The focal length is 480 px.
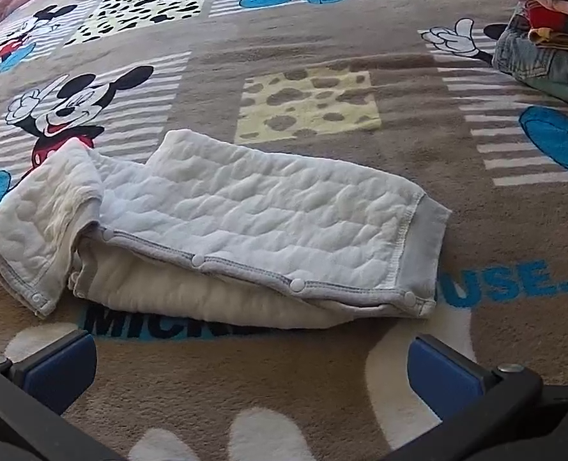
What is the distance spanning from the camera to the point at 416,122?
0.433m

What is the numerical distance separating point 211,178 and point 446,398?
0.281 meters

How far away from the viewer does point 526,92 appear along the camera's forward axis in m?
0.452

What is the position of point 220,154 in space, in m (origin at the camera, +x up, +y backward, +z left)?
(0.060, -0.369, 0.049)

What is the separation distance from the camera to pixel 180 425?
0.863 ft

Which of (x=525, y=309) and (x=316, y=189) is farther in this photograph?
(x=316, y=189)

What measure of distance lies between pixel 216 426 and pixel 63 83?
23.09 inches

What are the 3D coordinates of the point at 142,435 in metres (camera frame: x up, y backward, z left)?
(-0.125, -0.260, 0.084)

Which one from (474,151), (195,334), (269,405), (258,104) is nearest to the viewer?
(269,405)

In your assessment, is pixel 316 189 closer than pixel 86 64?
Yes

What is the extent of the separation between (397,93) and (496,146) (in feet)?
0.419

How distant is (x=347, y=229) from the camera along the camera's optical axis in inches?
12.27

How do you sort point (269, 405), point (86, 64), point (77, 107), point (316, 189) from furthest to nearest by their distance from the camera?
point (86, 64) > point (77, 107) > point (316, 189) > point (269, 405)

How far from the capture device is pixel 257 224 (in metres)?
0.322

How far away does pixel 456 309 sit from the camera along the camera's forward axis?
0.290m

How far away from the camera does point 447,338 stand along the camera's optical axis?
10.90 inches

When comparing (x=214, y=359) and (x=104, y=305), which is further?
(x=104, y=305)

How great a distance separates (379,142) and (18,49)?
2.672ft

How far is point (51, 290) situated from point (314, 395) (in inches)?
8.20

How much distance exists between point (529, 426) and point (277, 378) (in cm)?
21.3

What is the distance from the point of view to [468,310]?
28.7cm

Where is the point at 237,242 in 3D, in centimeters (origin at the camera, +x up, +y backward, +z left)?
(-0.8, -31.0, 3.0)

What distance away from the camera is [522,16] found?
1.491 feet
